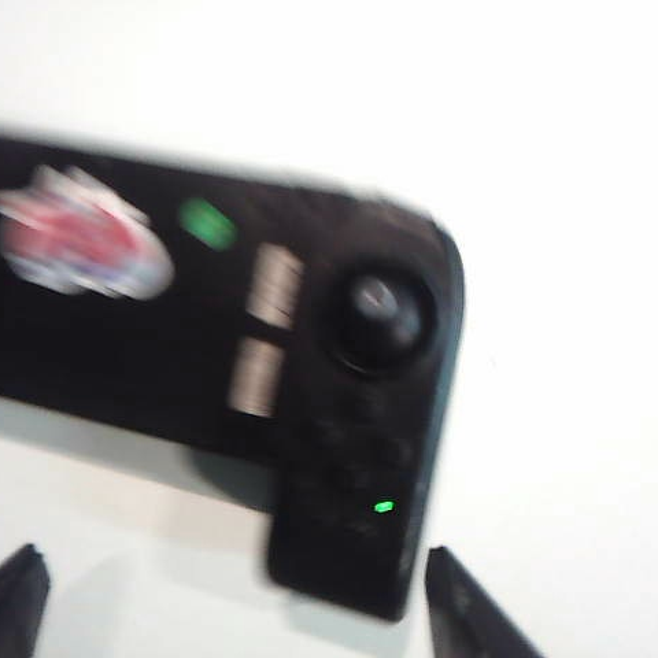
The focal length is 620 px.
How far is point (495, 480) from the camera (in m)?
0.190
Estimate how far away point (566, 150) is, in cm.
18.0
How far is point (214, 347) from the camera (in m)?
0.182
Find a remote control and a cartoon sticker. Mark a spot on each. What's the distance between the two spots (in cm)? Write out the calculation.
Remote control: at (266, 322), depth: about 17.9 cm
Cartoon sticker: at (71, 239), depth: about 19.4 cm
Difference in the image plane: about 6.6 cm
Depth difference = 19.4 - 17.9 = 1.5 cm
Distance = sqrt(difference in the image plane^2 + depth difference^2) = sqrt(6.6^2 + 1.5^2) = 6.8 cm
